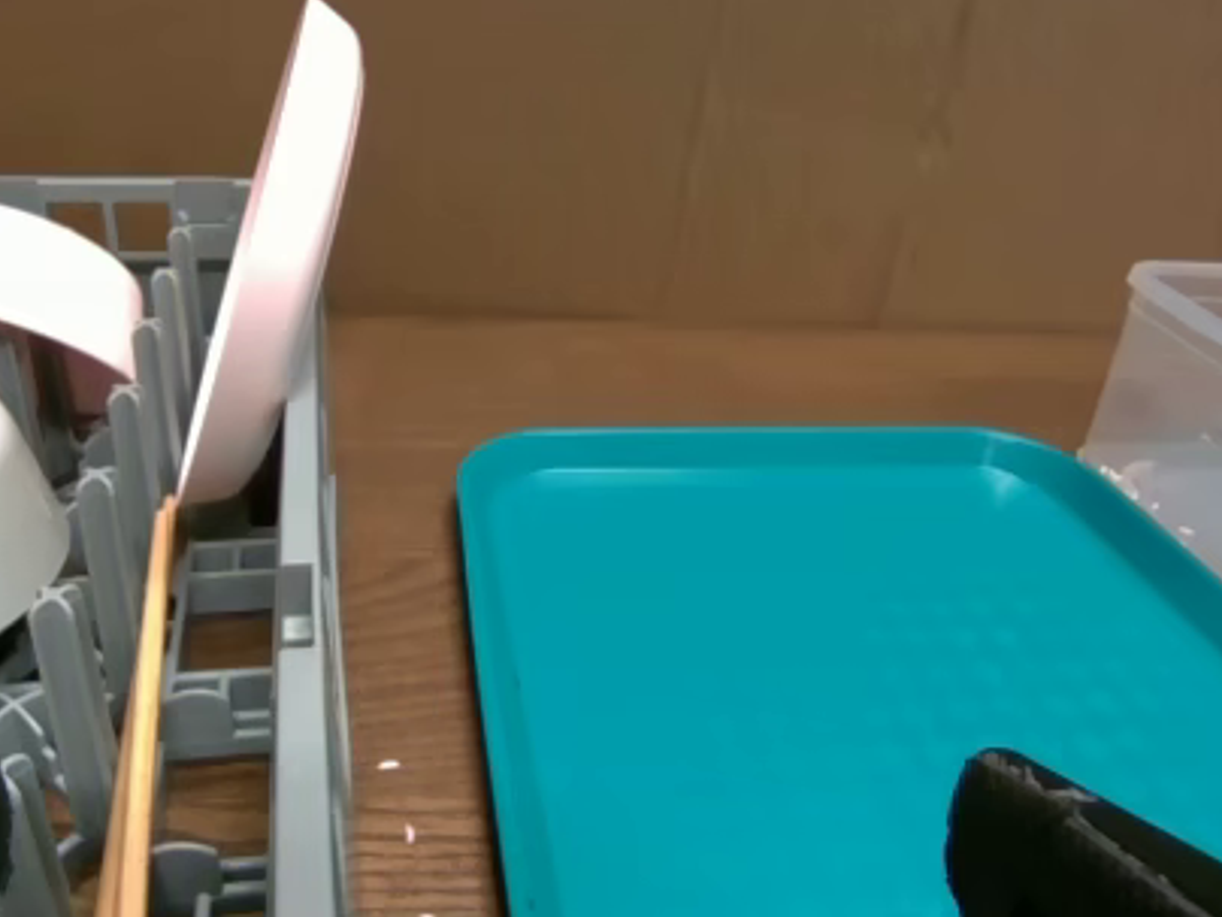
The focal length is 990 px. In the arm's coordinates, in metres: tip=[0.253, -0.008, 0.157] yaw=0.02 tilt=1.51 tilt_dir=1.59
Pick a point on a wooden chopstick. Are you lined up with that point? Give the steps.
Wooden chopstick: at (128, 812)
Spot straight below the gripper: below the picture
Gap right in the picture ≈ -0.077 m
Gap up in the picture ≈ 0.096 m
Picture right, in the arm's axes = (cos(yaw), sin(yaw)) = (cos(0.02), sin(0.02)) = (1.000, 0.020)
Picture up, in the arm's axes = (-sin(yaw), cos(yaw)) = (-0.020, 1.000)
Move = gap right × picture right + gap up × picture up = -0.077 × (1.000, 0.020) + 0.096 × (-0.020, 1.000) = (-0.079, 0.094) m
Goal = tip + move = (0.253, -0.008) + (-0.079, 0.094) = (0.174, 0.086) m
Length of the move = √((-0.079)² + 0.094²) = 0.123 m
Lined up (within 0.02 m)? 0.123 ≥ 0.02, so no
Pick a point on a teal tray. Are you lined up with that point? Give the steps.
Teal tray: at (793, 609)
Spot straight below the gripper: below the picture
Gap right in the picture ≈ 0.133 m
Gap up in the picture ≈ 0.238 m
Picture right, in the arm's axes = (cos(yaw), sin(yaw)) = (cos(0.02), sin(0.02)) = (1.000, 0.020)
Picture up, in the arm's axes = (-sin(yaw), cos(yaw)) = (-0.020, 1.000)
Move = gap right × picture right + gap up × picture up = 0.133 × (1.000, 0.020) + 0.238 × (-0.020, 1.000) = (0.128, 0.241) m
Goal = tip + move = (0.253, -0.008) + (0.128, 0.241) = (0.381, 0.233) m
Length of the move = √(0.128² + 0.241²) = 0.273 m
Lined up (within 0.02 m)? 0.273 ≥ 0.02, so no
